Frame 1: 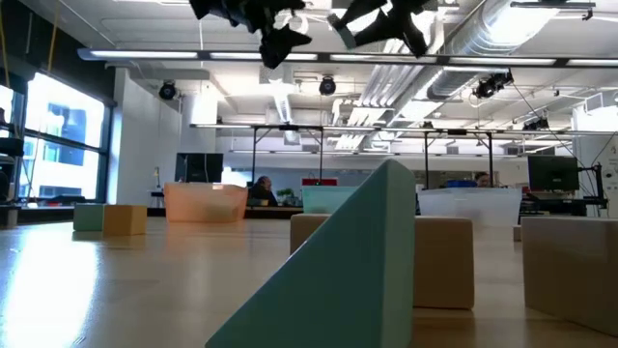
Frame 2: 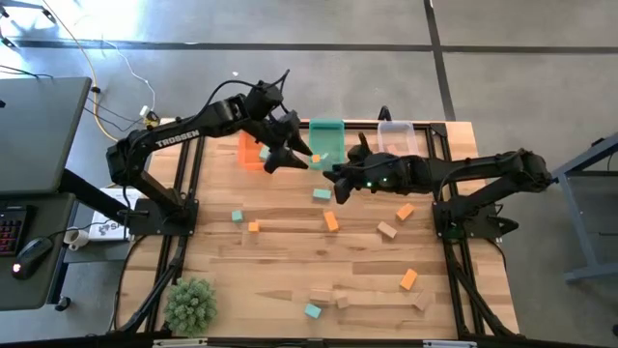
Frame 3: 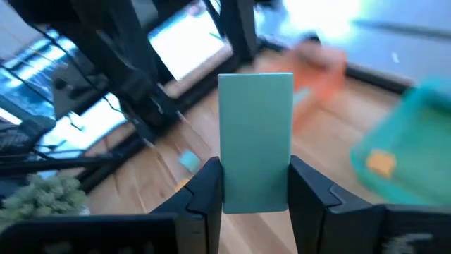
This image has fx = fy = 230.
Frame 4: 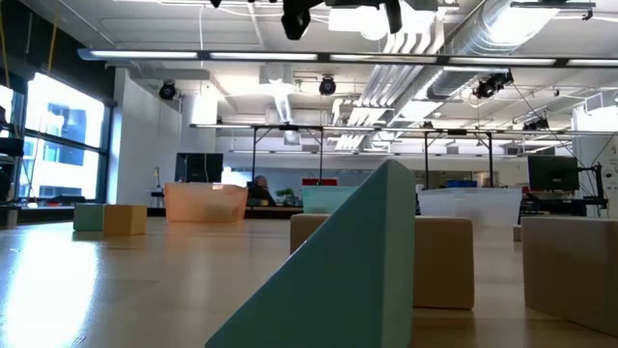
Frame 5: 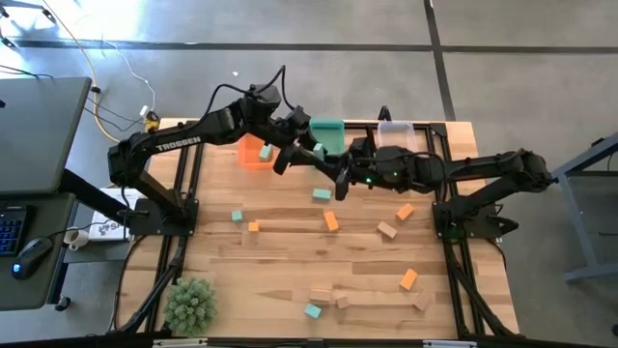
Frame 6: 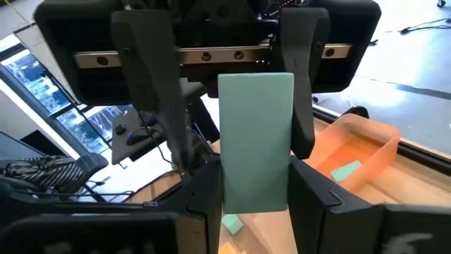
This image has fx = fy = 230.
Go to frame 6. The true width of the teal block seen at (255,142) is 2.9 cm.
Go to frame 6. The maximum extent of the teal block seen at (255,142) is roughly 6.1 cm.
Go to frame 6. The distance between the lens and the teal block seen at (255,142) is 9.5 cm.
